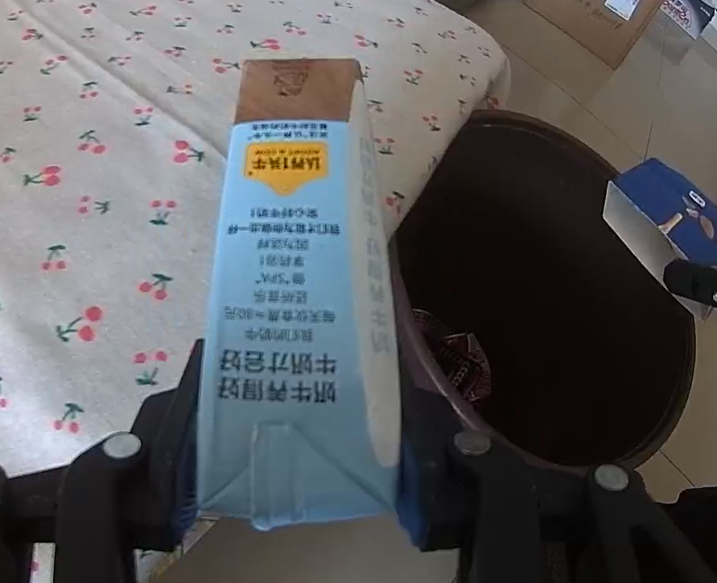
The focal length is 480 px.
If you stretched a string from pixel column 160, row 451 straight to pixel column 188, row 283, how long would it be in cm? 10.2 cm
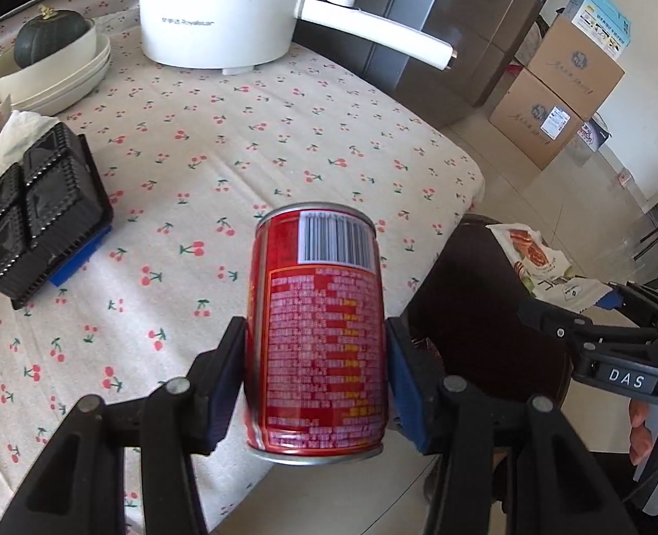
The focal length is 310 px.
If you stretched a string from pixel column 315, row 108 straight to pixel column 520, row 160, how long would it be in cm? 107.1 cm
